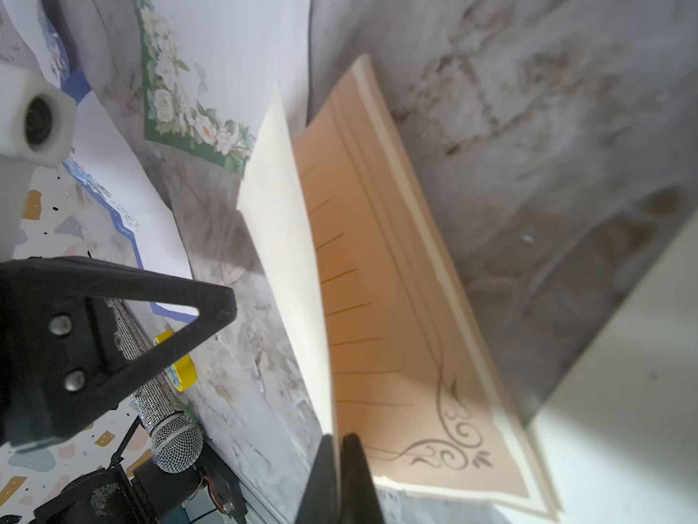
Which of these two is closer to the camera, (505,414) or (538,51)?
(538,51)

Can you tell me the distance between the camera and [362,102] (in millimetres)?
96

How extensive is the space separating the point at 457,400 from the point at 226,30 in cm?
15.2

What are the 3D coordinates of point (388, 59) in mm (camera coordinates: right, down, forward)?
(11, -51, 88)

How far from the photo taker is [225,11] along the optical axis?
12.3cm

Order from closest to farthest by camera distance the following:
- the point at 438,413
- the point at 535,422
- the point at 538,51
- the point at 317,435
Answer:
the point at 538,51, the point at 535,422, the point at 438,413, the point at 317,435

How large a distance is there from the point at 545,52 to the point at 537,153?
18 millimetres

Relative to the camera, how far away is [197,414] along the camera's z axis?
362mm

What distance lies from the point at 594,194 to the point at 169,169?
0.214 metres

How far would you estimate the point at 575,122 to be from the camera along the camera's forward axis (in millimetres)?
67

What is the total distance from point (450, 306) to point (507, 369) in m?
0.023

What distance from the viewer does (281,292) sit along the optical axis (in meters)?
0.158

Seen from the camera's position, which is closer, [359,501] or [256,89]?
[359,501]

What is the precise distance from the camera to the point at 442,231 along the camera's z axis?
94mm

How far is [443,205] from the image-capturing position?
9.1 cm

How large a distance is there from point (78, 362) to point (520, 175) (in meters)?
0.163

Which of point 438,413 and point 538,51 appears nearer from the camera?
point 538,51

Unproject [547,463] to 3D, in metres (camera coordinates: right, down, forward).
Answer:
(0.058, 0.054, 0.094)

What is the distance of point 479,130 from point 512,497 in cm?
10.7

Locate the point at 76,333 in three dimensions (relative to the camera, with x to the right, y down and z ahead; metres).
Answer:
(-0.108, 0.026, 0.126)

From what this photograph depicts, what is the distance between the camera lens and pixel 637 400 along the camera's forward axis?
74mm

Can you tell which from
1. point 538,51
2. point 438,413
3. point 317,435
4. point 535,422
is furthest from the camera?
point 317,435

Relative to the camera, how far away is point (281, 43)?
0.110m
